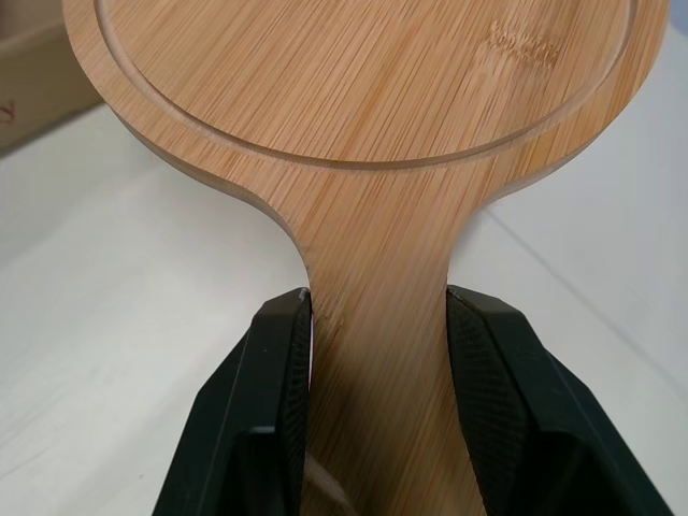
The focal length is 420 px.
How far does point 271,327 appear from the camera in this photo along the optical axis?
0.07 m

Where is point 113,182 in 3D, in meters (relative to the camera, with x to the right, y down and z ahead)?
(-0.119, -0.039, 0.216)

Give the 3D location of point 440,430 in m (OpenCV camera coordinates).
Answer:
(0.019, 0.035, 0.085)

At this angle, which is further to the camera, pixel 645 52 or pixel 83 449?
pixel 83 449

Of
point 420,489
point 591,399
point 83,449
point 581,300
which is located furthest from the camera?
point 581,300

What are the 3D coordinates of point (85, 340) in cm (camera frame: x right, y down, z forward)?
(-11.6, 3.7, 18.7)

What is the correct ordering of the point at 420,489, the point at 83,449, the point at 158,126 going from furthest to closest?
the point at 83,449 → the point at 158,126 → the point at 420,489

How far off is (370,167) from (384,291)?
3.3cm

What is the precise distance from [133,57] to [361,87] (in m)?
0.07

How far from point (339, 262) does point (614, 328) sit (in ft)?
0.88

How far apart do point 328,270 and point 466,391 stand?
0.04m

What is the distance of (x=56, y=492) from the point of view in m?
0.17

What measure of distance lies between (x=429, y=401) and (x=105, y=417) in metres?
0.16

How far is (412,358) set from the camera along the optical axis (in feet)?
0.29

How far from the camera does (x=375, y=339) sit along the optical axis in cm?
9.1

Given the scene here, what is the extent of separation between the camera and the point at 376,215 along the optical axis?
10.1 centimetres

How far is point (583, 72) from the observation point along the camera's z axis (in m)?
0.12

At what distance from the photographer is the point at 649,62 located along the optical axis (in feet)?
0.39

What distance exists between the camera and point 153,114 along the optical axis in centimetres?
11.4

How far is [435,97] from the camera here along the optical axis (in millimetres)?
113

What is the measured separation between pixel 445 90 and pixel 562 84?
33 mm

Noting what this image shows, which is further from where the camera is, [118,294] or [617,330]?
[617,330]
